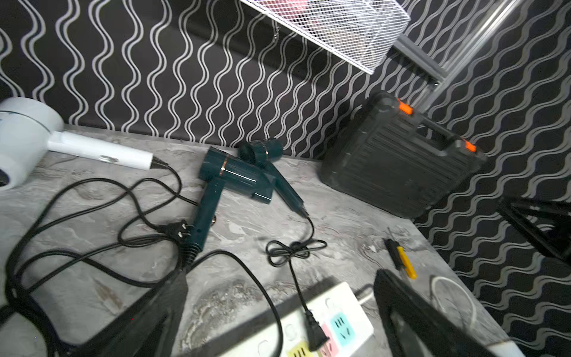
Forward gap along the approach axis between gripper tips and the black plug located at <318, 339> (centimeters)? about 7.9 centimeters
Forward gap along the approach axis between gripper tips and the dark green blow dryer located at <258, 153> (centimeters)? about 38.1 centimeters
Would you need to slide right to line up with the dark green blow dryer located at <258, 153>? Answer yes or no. no
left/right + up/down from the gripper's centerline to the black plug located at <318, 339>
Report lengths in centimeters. 4.9 centimeters to the right and 22.1 centimeters down
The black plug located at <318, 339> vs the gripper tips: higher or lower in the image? lower
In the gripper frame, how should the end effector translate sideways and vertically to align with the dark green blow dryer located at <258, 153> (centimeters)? 5.4 centimeters to the left and 9.7 centimeters down
